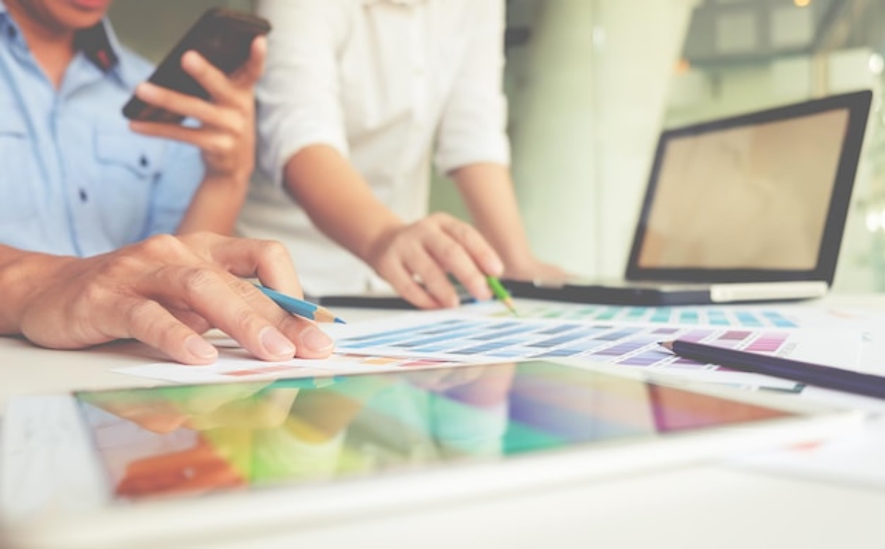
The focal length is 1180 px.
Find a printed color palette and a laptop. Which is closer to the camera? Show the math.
Printed color palette: pixel (554, 340), depth ~ 61.9 cm
Laptop: pixel (738, 210), depth ~ 95.1 cm
Compare the depths: 61.9 < 95.1
Answer: printed color palette
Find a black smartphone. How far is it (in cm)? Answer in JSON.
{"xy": [212, 45], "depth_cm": 86.6}
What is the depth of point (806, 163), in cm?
89.4
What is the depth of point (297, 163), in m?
0.989
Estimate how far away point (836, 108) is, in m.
0.880
